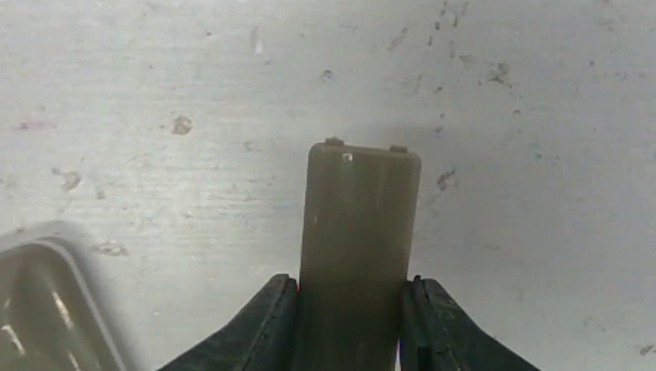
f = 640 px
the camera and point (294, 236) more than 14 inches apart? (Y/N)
N
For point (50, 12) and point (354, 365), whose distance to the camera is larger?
It would be point (50, 12).
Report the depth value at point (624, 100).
Looks like 7.1 inches.
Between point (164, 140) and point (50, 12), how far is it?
approx 1.8 inches
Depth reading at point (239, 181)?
Approximately 7.5 inches.
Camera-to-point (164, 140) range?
It's roughly 7.3 inches from the lens.
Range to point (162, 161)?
The camera is 7.4 inches from point (162, 161).
